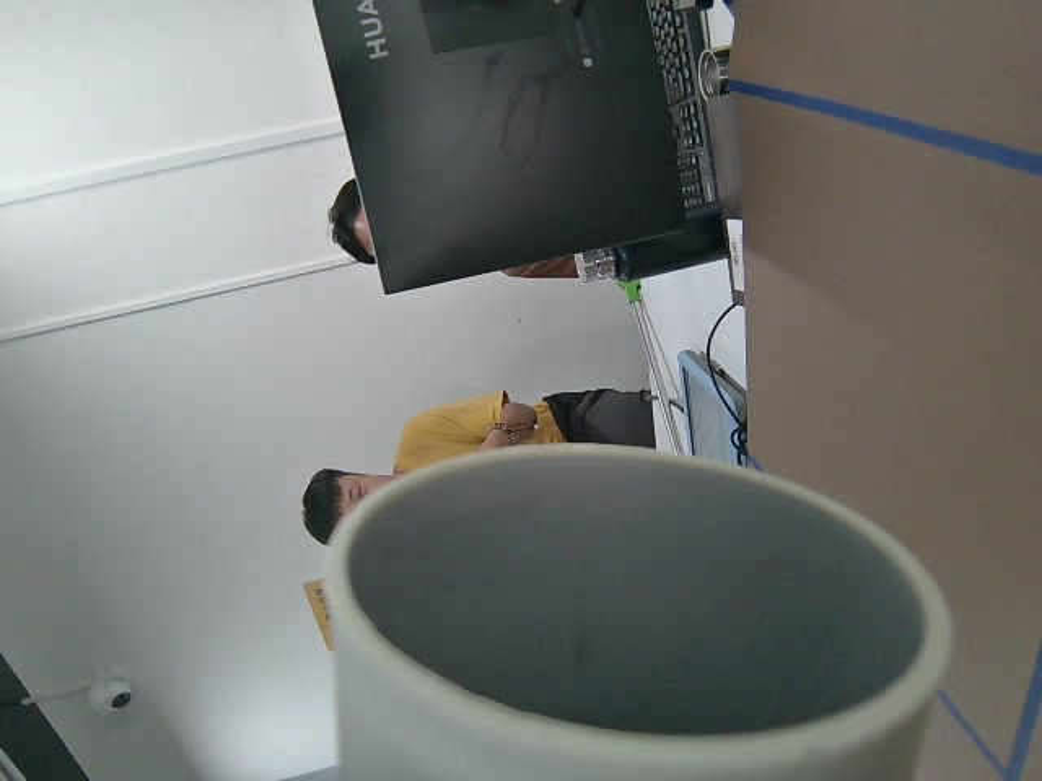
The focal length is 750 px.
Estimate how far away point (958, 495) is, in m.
0.49
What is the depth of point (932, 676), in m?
0.10
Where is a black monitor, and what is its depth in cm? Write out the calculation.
Location: (508, 126)
Opposite edges: (348, 147), (662, 79)
Apparent span = sqrt((662 - 348)**2 + (147 - 79)**2) = 321 px
Physical span ~ 31.6 cm
Depth = focal length * physical span / apparent span = 750 * 31.6 / 321 = 73.8 cm
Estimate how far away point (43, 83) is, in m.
2.23
